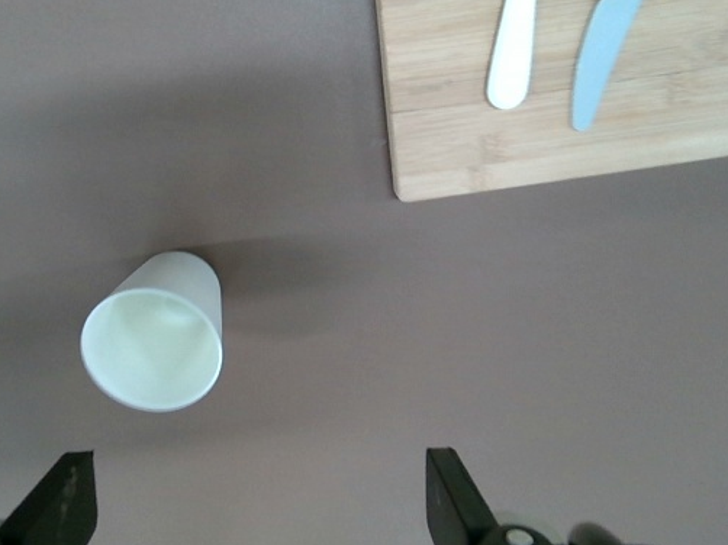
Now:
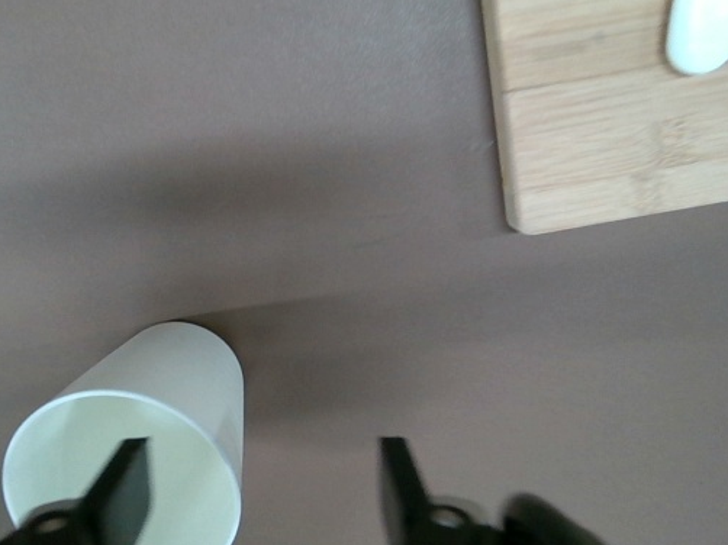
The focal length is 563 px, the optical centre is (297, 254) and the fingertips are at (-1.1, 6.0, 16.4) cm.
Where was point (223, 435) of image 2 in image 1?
[212, 317]
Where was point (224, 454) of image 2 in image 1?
[216, 324]
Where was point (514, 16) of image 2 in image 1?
[397, 66]
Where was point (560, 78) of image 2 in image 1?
[425, 106]
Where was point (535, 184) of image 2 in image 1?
[409, 170]
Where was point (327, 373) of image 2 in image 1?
[277, 287]
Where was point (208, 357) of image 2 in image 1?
[200, 273]
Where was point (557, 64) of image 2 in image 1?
[423, 97]
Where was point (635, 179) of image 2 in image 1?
[470, 169]
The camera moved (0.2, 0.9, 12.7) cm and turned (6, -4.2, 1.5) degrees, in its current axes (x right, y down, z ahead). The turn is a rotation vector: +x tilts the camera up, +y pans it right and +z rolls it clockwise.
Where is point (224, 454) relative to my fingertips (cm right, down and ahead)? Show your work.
In image 1: (216, 324)
Lens distortion: small
Corrected for the turn = (216, 324) rotated by (-6, 4.2, -1.5) degrees = (259, 386)
Shift in y = 386 - 454 = -68 px
Pixels from centre = 386 - 254 = 132 px
Depth = (focal length * move down - pixels from centre * move ahead) / shift = (563 * 0.9 - 132 * 12.7) / (-68) = (506.7 - 1676.4) / (-68) = -1169.7 / (-68) = 17.2 cm
Right of the camera = (x - centre x) * depth / focal length = (224 - 297) * 17.2 / 563 = -2.2 cm
Down from the camera = (y - centre y) * depth / focal length = (454 - 254) * 17.2 / 563 = 6.1 cm
Offset = (right, down, depth) - fingertips = (-2.2, 6.1, 17.2) - (-1.1, 6.0, 16.4) = (-1.1, 0.1, 0.8) cm
Is that point where the fingertips would close? maybe
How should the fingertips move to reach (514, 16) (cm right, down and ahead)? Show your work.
In image 1: (397, 66)
Lens distortion: small
Corrected for the turn = (397, 66) rotated by (-6, 4.2, -1.5) degrees = (432, 124)
Shift in y = 124 - 16 = 108 px
Pixels from centre = 124 - 254 = -130 px
Depth = (focal length * move down - pixels from centre * move ahead) / shift = (563 * 0.9 - (-130) * 12.7) / 108 = (506.7 - (-1651)) / 108 = 2157.7 / 108 = 20.0 cm
Right of the camera = (x - centre x) * depth / focal length = (514 - 297) * 20.0 / 563 = 7.7 cm
Down from the camera = (y - centre y) * depth / focal length = (16 - 254) * 20.0 / 563 = -8.5 cm
Offset = (right, down, depth) - fingertips = (7.7, -8.5, 20.0) - (-1.1, 6.0, 16.4) = (8.8, -14.5, 3.6) cm
Is that point where the fingertips would close? no
